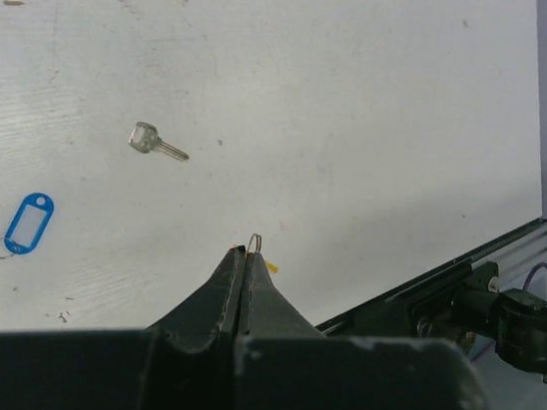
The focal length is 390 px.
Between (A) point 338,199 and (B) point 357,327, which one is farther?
(B) point 357,327

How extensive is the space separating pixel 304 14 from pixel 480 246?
17.15 inches

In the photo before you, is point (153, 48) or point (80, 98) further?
point (153, 48)

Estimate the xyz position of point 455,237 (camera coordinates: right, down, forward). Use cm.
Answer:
(26.2, 4.8, 57.1)

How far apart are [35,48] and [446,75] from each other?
475 millimetres

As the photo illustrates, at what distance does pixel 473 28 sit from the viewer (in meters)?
0.55

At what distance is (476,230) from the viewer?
23.48 inches

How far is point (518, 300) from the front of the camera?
1.577ft

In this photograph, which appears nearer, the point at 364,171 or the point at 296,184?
the point at 296,184

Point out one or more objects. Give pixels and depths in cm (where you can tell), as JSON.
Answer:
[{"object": "key", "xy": [156, 141], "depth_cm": 33.6}, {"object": "keyring", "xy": [268, 265]}]

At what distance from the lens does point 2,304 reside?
11.19 inches

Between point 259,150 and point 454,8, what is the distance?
1.151ft

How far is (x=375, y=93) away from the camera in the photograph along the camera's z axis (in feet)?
1.52

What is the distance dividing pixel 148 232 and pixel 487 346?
0.59 metres

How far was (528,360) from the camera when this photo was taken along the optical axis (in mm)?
449

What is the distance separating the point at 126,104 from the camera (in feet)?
1.05

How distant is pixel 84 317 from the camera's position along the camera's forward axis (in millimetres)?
316

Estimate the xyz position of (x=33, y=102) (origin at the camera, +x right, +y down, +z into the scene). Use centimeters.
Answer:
(-17.9, -7.7, 28.5)
